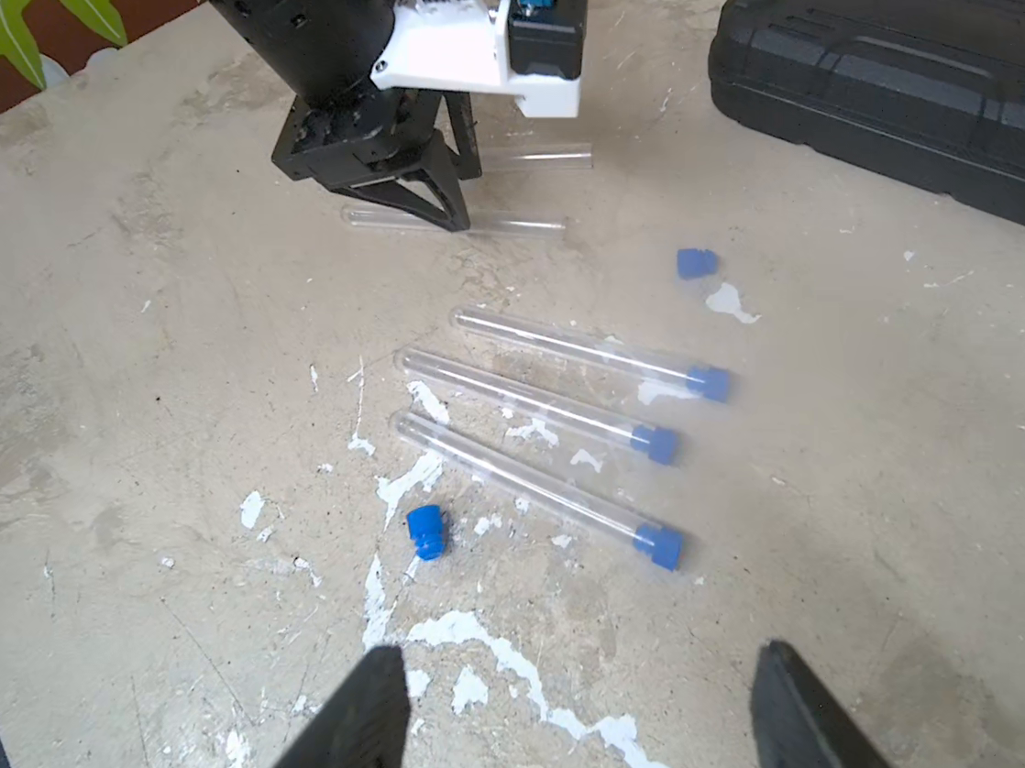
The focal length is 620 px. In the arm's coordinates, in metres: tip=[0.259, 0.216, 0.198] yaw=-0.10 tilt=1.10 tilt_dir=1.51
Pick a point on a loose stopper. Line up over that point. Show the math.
Loose stopper: pixel (424, 529)
Going straight down, the gripper lands at: (613, 764)
Gap right in the picture ~ -0.085 m
Gap up in the picture ~ 0.084 m
Picture right, in the arm's axes = (cos(yaw), sin(yaw)) = (cos(-0.10), sin(-0.10)) = (0.995, -0.100)
Picture up, in the arm's axes = (-sin(yaw), cos(yaw)) = (0.100, 0.995)
Move = gap right * picture right + gap up * picture up = -0.085 * (0.995, -0.100) + 0.084 * (0.100, 0.995) = (-0.076, 0.092) m
Goal = tip + move = (0.259, 0.216) + (-0.076, 0.092) = (0.183, 0.308) m
Distance to move = sqrt((-0.076)**2 + 0.092**2) = 0.119 m
Already lined up (within 0.02 m)? 0.119 >= 0.02, so no
